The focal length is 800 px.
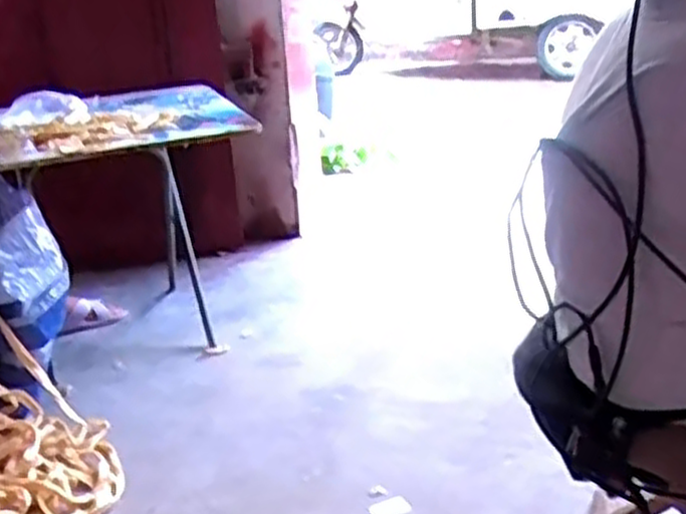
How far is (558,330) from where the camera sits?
31.95 inches

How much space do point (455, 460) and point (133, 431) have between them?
56.3cm

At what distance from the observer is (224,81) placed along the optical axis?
202.1cm

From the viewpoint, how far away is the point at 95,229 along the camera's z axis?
2098mm

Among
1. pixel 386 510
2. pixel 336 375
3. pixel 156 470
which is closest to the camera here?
pixel 386 510

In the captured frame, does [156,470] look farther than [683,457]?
Yes

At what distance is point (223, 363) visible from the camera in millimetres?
1631

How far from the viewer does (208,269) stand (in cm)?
196.1

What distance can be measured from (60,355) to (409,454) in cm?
75.7

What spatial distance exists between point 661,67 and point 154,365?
4.056ft

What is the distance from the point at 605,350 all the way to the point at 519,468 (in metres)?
0.59

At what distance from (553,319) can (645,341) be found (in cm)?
11.5

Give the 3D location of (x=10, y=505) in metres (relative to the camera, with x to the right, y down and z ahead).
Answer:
(-0.501, 0.375, 1.210)

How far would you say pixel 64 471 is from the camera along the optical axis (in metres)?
1.29

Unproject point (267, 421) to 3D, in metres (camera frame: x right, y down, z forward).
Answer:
(-0.137, 0.297, 1.456)

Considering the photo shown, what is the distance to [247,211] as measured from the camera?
6.960 ft

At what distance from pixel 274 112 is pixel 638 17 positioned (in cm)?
145.1

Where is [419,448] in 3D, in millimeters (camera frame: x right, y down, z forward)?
(128, 322, 1355)

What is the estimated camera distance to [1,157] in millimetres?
1363

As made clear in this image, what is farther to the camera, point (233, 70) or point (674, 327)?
point (233, 70)

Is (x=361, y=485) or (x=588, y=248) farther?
(x=361, y=485)

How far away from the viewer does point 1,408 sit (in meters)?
1.35

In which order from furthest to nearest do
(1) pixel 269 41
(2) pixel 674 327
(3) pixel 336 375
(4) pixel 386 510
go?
(1) pixel 269 41
(3) pixel 336 375
(4) pixel 386 510
(2) pixel 674 327
